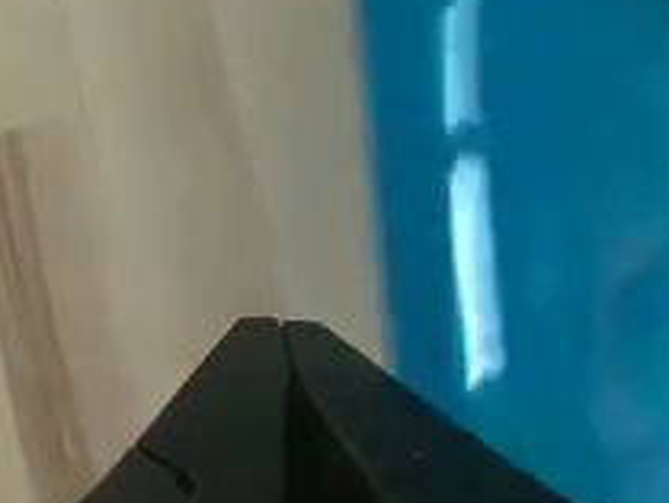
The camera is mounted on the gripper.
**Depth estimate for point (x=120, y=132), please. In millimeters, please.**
About 304 mm from the camera.

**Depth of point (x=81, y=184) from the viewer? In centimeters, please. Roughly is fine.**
The camera is 30 cm from point (x=81, y=184).

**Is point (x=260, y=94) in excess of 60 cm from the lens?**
no

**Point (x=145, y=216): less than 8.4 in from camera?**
no

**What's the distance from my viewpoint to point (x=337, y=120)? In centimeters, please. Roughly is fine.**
I'd estimate 30 cm.

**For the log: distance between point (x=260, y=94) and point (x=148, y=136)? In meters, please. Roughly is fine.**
I get 0.04 m.

